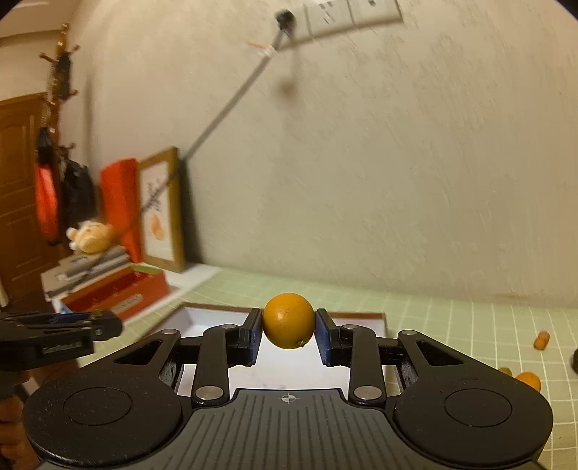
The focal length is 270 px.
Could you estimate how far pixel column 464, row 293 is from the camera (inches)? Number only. 15.9
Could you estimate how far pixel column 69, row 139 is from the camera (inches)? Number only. 53.4
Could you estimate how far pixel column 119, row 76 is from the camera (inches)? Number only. 31.4
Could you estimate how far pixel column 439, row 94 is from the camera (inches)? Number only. 12.9
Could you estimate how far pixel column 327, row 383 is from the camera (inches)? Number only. 11.3
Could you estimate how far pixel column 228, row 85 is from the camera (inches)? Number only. 21.0
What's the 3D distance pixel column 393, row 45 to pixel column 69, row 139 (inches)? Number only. 82.4
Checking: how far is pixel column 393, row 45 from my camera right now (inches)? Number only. 13.1
